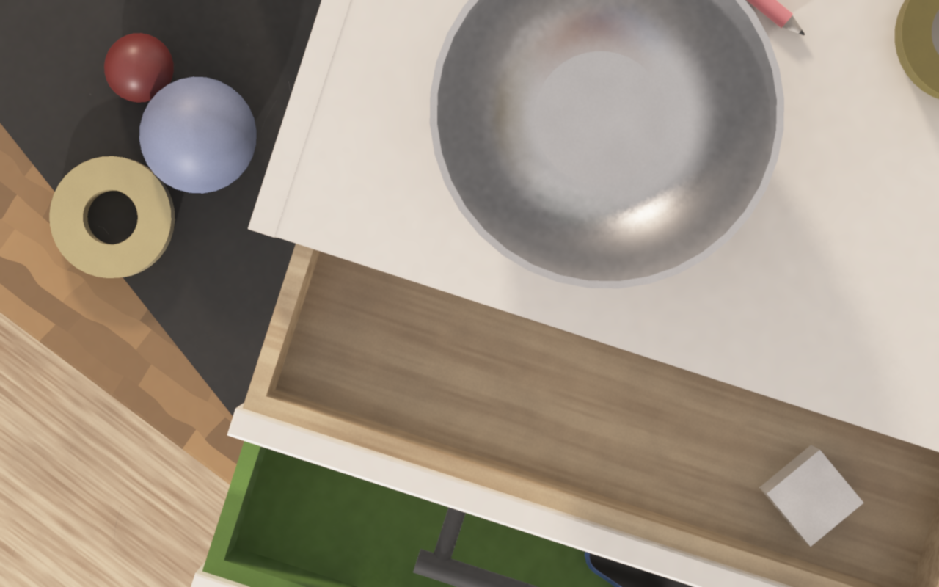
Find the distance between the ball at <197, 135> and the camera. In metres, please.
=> about 1.49 m
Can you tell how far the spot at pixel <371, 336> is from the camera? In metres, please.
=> about 1.20 m
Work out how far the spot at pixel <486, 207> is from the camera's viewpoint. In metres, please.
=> about 1.09 m
